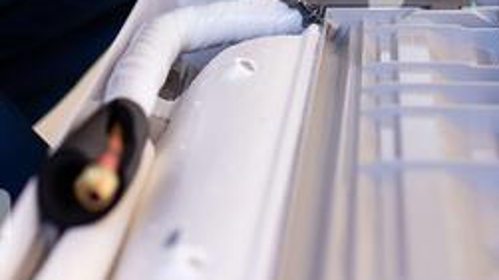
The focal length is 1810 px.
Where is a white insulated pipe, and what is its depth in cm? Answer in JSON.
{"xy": [191, 38], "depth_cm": 129.1}
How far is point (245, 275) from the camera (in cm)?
101.9
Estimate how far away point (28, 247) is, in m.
1.07
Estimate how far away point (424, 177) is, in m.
1.08
